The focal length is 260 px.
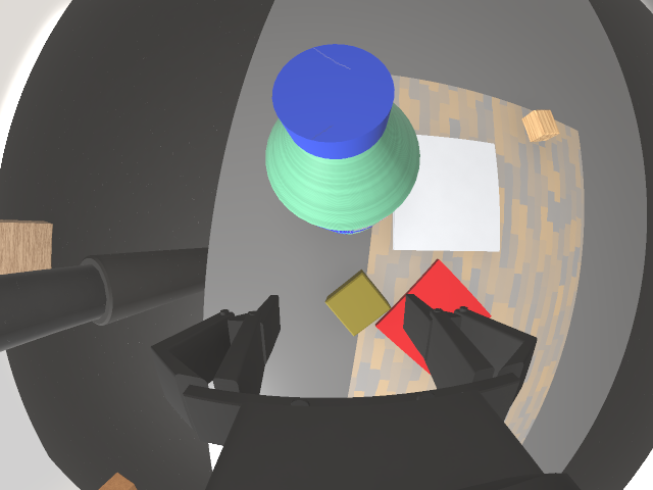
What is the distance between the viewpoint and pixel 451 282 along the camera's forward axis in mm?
200

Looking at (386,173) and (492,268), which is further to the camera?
(492,268)

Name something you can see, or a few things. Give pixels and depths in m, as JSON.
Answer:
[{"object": "bottle", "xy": [340, 126], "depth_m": 0.055}, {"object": "block", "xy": [357, 302], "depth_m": 0.191}, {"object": "tile", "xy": [437, 295], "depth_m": 0.201}]

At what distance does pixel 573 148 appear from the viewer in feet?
0.605

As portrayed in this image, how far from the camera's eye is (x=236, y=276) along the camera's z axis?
8.91 inches

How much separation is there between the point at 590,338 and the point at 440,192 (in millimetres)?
281

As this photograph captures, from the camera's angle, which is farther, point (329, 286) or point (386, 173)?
point (329, 286)

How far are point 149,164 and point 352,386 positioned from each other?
3.805ft

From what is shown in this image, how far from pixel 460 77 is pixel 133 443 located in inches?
86.04

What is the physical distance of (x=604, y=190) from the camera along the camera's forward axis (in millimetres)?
180

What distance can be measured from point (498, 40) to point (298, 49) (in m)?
0.236

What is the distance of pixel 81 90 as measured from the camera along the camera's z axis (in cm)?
99.2

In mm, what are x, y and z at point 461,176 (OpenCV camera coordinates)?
(114, -58, 194)

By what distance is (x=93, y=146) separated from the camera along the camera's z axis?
962 millimetres

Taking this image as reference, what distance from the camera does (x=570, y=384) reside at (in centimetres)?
18.9

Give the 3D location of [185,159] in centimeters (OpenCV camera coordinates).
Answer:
(-56.2, -33.9, 89.1)

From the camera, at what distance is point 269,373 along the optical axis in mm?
226
